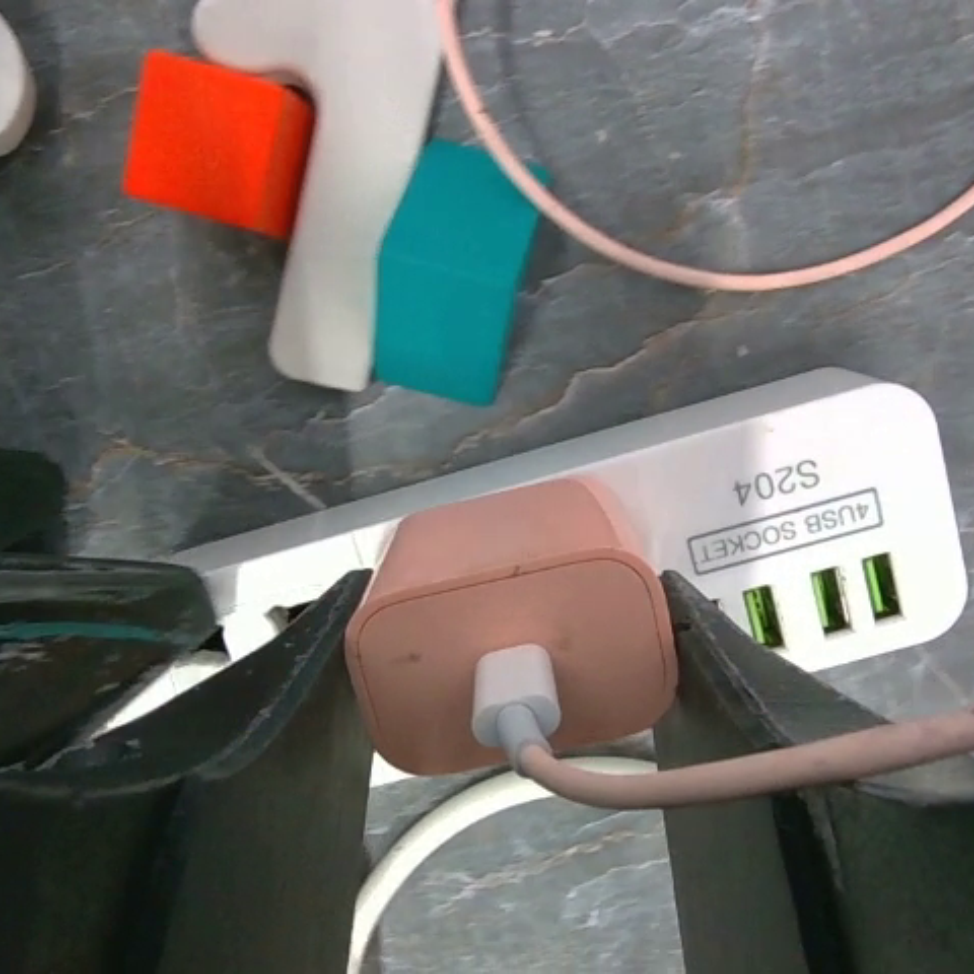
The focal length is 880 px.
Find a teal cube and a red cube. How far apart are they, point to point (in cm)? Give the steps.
Teal cube: pixel (451, 293), depth ~ 15.9 cm
Red cube: pixel (216, 143), depth ~ 15.2 cm
Offset in the image plane ~ 4.7 cm
Depth offset = 15.9 - 15.2 = 0.7 cm
Distance = sqrt(offset in the image plane**2 + depth offset**2) = sqrt(4.7**2 + 0.7**2) = 4.8 cm
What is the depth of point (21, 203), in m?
0.179
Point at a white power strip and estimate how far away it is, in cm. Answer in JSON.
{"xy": [808, 457], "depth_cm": 15.2}
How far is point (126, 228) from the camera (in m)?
0.179
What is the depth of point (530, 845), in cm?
20.2
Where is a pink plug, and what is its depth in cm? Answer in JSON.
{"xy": [481, 577], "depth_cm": 11.3}
